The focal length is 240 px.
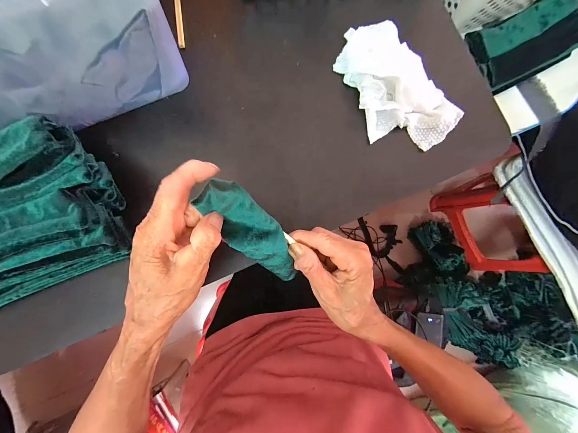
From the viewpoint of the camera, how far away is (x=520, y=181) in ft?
2.008

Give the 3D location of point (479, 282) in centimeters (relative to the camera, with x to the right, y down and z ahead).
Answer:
(81.7, 28.1, 103.8)

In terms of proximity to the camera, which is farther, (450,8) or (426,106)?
(450,8)

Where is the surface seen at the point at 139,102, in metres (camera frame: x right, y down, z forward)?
(-0.171, -0.130, 0.277)

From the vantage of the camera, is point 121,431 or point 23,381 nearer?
point 121,431

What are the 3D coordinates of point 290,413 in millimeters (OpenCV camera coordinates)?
(2, 194, 239)

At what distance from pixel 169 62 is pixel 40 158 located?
0.468 ft

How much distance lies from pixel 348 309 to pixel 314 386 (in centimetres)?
13.5

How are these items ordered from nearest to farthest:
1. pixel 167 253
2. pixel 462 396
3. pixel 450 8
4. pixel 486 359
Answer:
pixel 167 253 → pixel 462 396 → pixel 450 8 → pixel 486 359

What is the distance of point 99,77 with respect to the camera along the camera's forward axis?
0.219 meters

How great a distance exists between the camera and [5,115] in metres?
0.217

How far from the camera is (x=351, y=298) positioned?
0.225 meters

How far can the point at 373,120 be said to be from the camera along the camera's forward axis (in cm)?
28.1

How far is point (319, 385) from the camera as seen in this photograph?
11.39 inches

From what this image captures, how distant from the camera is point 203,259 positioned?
7.23 inches

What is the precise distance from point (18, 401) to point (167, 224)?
1375 mm

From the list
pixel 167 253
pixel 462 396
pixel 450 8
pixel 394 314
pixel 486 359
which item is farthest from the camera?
pixel 486 359

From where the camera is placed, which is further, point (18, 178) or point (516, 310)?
point (516, 310)

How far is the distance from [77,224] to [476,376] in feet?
1.434

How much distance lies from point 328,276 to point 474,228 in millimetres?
1273

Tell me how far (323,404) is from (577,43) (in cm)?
65.6

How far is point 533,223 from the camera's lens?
61.6cm

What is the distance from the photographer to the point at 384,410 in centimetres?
25.4
